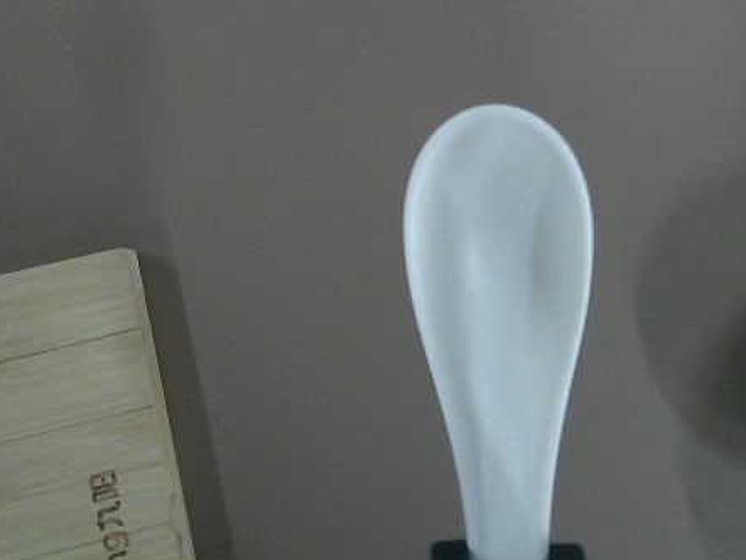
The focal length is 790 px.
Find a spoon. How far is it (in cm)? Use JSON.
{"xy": [498, 203], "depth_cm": 16.9}
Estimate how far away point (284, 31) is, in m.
0.353
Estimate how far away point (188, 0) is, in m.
0.351
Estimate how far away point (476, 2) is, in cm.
36.4
